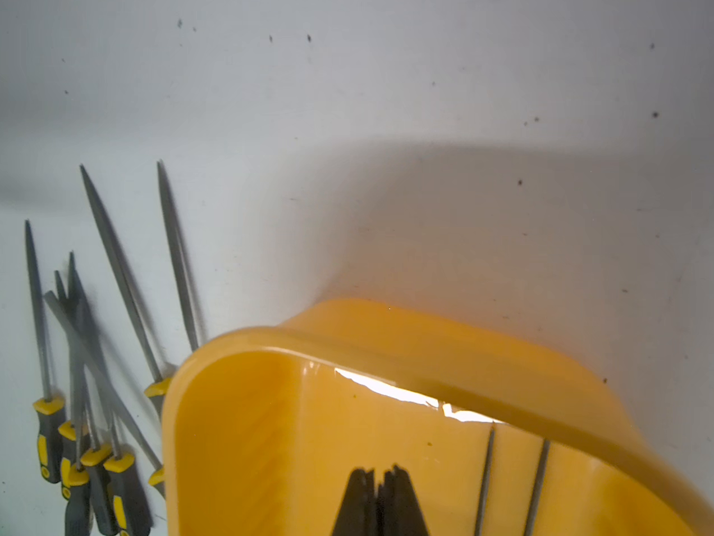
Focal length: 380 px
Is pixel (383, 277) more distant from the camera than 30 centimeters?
No
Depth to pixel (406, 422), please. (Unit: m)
0.167 meters
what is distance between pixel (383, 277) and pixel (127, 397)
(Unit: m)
0.190 meters
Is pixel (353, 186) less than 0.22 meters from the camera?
Yes
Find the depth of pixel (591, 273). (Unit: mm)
129 millimeters
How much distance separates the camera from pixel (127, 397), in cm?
24.1 centimeters
